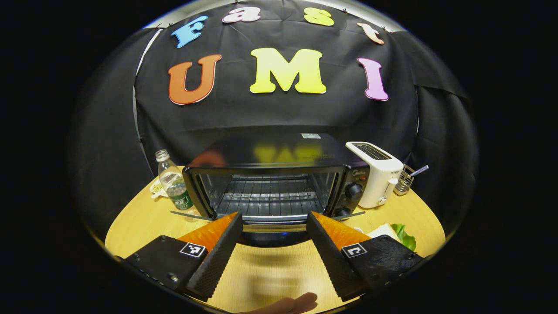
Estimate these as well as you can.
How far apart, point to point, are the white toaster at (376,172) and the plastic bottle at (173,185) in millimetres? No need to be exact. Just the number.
454

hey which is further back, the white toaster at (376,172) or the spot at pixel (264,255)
white toaster at (376,172)

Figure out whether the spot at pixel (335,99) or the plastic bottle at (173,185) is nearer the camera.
plastic bottle at (173,185)

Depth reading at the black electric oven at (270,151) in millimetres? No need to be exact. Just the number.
254

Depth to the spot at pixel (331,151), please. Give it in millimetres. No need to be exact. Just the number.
251

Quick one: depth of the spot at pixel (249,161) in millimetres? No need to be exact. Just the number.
216

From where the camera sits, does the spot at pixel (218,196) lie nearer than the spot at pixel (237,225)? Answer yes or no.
No.

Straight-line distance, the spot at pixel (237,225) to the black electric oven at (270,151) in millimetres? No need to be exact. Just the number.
162

